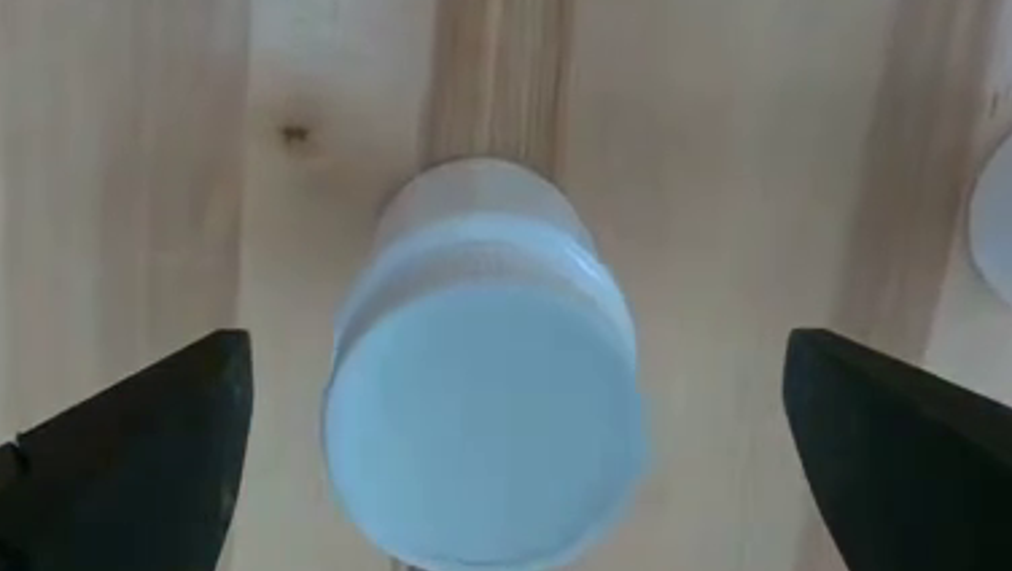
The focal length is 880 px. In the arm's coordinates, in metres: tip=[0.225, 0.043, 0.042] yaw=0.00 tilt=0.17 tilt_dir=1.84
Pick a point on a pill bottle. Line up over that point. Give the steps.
Pill bottle: at (483, 402)
Spot straight below the gripper: (541, 380)
Gap right in the picture ≈ -0.007 m
Gap up in the picture ≈ 0.004 m
Picture right, in the arm's axes = (cos(yaw), sin(yaw)) = (cos(0.00), sin(0.00)) = (1.000, 0.000)
Picture up, in the arm's axes = (-sin(yaw), cos(yaw)) = (0.000, 1.000)
Move = gap right * picture right + gap up * picture up = -0.007 * (1.000, 0.000) + 0.004 * (0.000, 1.000) = (-0.007, 0.004) m
Goal = tip + move = (0.225, 0.043) + (-0.007, 0.004) = (0.218, 0.047) m
Length of the move = sqrt((-0.007)^2 + 0.004^2) = 0.008 m
Lined up already (within 0.02 m)? 0.008 < 0.02, so yes
